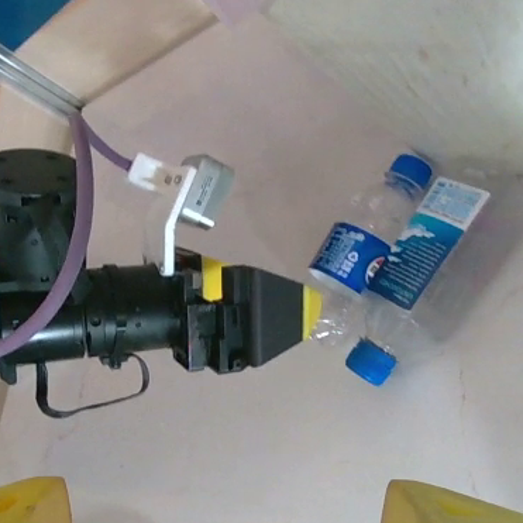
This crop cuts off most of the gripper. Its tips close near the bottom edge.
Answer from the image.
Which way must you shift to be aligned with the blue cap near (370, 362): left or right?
Right.
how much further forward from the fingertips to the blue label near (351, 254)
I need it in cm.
The blue label near (351, 254) is 30.3 centimeters ahead.
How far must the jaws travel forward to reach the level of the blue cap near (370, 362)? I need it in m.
Something like 0.250 meters.
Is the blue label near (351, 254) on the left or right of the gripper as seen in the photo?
Right!
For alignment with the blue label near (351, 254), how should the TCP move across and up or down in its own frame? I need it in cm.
Shift 9.1 centimeters right and 7.2 centimeters down.
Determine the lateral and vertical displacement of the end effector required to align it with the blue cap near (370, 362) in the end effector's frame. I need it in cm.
Move the gripper 9.8 centimeters right and 13.0 centimeters down.
